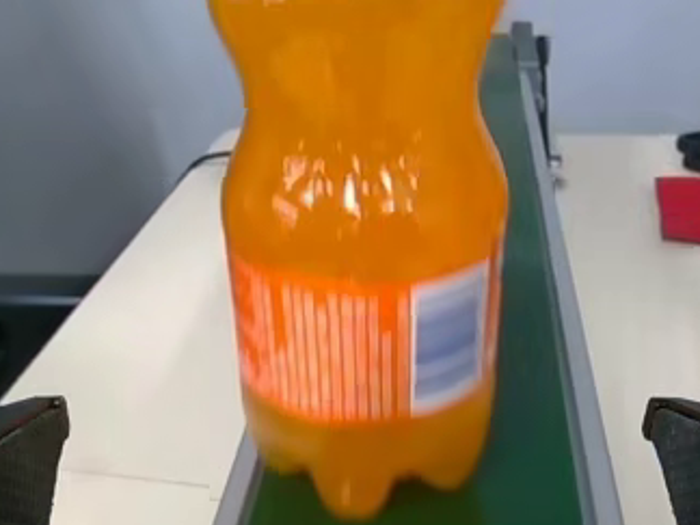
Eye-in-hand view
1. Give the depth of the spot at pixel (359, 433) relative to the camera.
The spot at pixel (359, 433) sits 7.2 inches from the camera.
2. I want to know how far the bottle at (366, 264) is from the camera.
The bottle at (366, 264) lies at roughly 6.8 inches from the camera.
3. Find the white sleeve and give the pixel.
I can't answer that: there isn't a white sleeve in the photo.
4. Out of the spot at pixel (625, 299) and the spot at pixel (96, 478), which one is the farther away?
Of the spot at pixel (625, 299) and the spot at pixel (96, 478), the one with the larger depth is the spot at pixel (625, 299).
